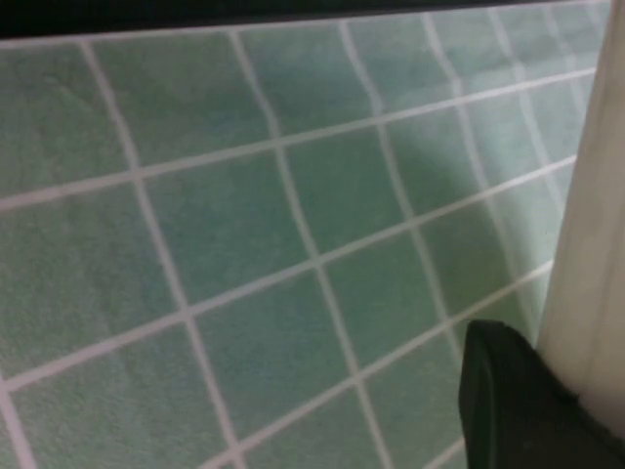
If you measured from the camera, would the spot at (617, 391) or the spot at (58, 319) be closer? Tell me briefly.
The spot at (617, 391) is the nearer one.
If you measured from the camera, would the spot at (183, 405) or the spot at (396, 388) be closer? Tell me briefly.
The spot at (183, 405) is the nearer one.
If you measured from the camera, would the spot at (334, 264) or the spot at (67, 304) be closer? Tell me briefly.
The spot at (67, 304) is the nearer one.
